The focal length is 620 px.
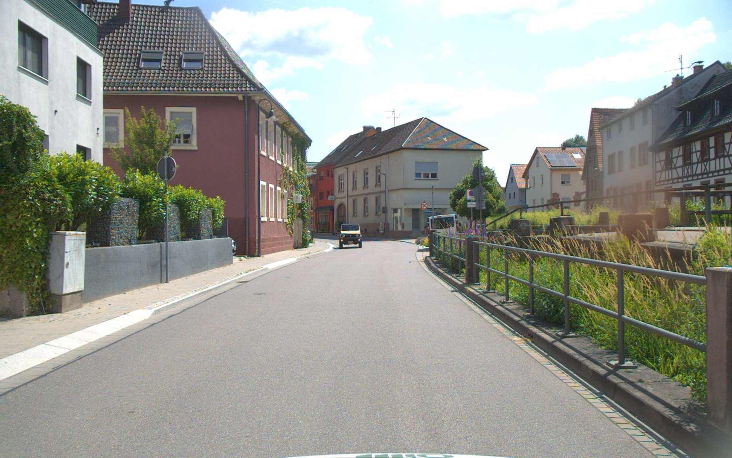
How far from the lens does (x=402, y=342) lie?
8.05m

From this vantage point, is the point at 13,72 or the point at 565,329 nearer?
the point at 565,329

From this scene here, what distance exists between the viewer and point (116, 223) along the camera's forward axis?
518 inches

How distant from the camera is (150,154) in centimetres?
2132

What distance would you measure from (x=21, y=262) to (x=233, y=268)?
11677 millimetres

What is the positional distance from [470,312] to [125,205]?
7.84m

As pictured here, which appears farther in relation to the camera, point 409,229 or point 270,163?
point 409,229

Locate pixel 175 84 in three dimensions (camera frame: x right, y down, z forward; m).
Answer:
(-9.08, -6.18, 28.44)

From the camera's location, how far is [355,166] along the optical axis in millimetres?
74436

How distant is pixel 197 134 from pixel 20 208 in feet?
65.0

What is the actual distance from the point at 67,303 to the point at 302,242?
3306 cm

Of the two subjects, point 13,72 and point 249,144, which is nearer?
point 13,72

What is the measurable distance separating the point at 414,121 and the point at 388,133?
17.6 feet

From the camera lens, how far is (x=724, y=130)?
123 feet

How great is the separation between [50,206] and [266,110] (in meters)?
22.5

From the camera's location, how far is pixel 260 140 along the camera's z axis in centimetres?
2984

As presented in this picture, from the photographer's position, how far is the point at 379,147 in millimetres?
70631

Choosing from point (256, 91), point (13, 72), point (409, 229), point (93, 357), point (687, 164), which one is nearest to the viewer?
point (93, 357)

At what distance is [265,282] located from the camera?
660 inches

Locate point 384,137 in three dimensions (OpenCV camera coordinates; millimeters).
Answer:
(1520, -10012, 73767)

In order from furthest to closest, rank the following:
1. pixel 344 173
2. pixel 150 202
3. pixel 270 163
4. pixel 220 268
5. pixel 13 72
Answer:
pixel 344 173, pixel 270 163, pixel 220 268, pixel 13 72, pixel 150 202

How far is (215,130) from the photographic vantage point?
28669mm

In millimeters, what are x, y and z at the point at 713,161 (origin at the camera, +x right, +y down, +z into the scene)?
(21670, -3881, 39098)
